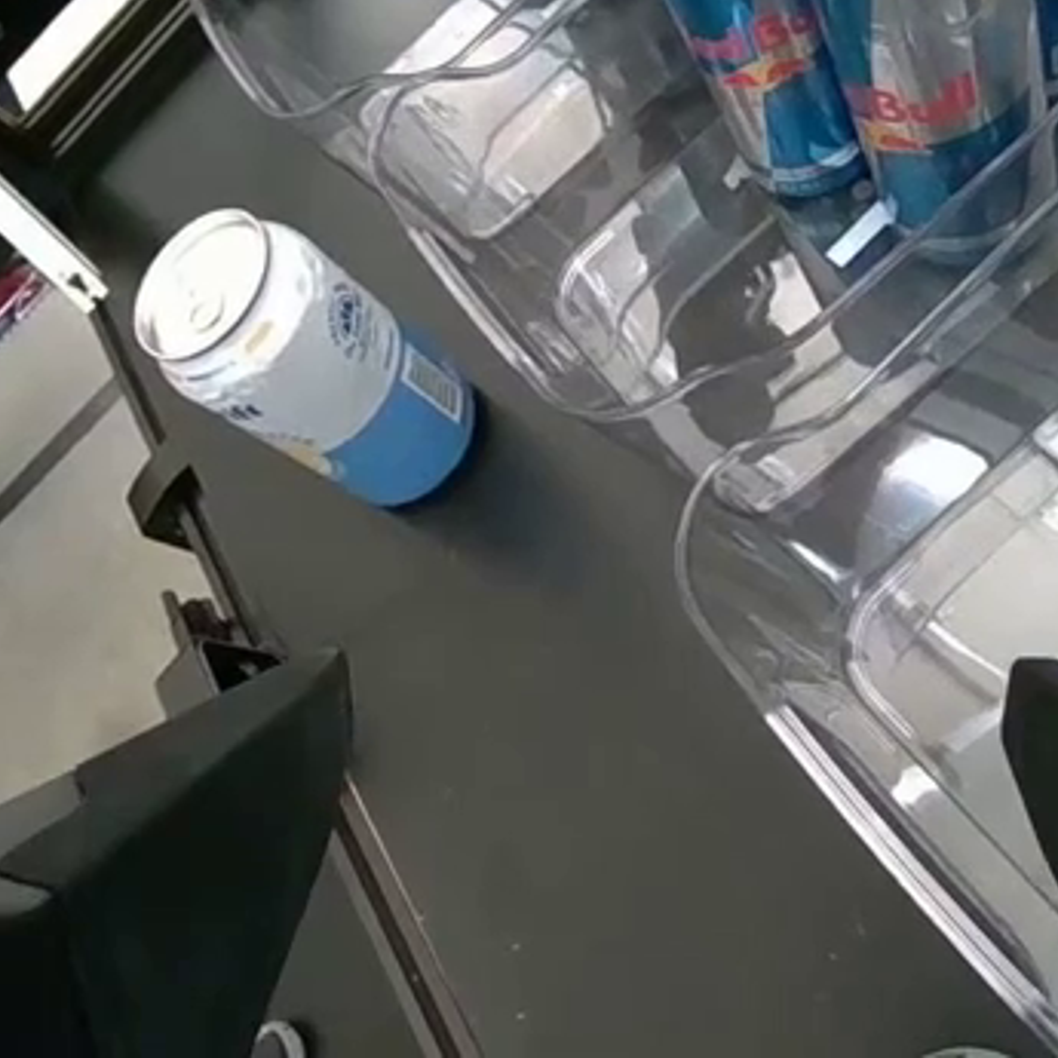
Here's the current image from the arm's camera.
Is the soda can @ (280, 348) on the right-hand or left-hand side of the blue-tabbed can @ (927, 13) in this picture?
Left
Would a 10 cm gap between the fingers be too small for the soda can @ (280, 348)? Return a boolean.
False
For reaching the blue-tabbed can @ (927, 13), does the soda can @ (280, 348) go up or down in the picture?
Up
